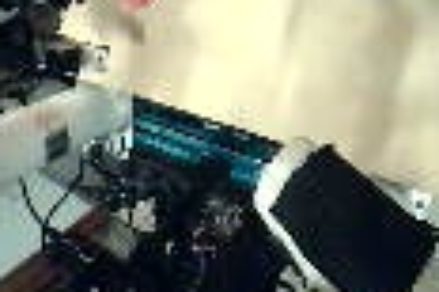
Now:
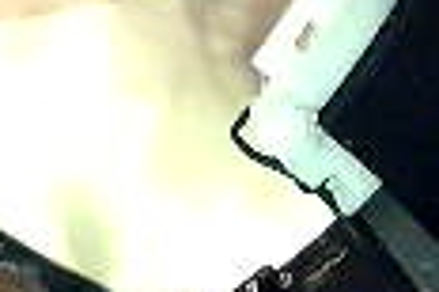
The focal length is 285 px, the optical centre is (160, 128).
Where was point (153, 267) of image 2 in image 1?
[305, 90]
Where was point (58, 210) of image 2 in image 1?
[231, 55]
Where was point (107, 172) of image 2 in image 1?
[277, 5]
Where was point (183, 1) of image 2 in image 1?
out of view
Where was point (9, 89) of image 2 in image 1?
out of view
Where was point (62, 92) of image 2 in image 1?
out of view
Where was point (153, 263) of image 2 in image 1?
[305, 85]
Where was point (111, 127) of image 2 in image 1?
out of view
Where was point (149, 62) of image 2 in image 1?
out of view
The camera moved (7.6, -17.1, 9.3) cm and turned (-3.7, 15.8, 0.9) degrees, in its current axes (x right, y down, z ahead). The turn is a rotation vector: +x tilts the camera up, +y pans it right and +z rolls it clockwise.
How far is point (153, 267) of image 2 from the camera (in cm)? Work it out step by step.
In image 1: (305, 90)
Lens distortion: too large to triangulate
Depth ≈ 21.4 cm
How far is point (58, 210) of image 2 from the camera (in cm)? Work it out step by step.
In image 1: (231, 55)
Lens distortion: too large to triangulate
Depth ≈ 22.4 cm
